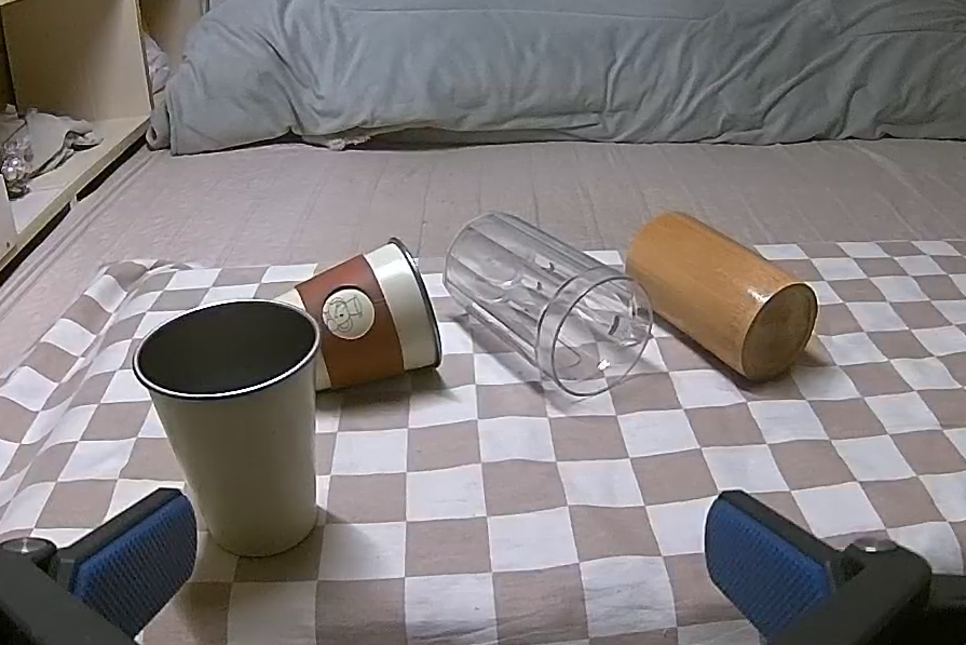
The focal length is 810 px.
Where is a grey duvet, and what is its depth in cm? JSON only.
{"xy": [581, 16], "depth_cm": 116.8}
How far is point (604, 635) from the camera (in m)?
0.334
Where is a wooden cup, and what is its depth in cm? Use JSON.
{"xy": [707, 284], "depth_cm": 49.0}
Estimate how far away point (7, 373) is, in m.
0.554
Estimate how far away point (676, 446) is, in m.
0.434
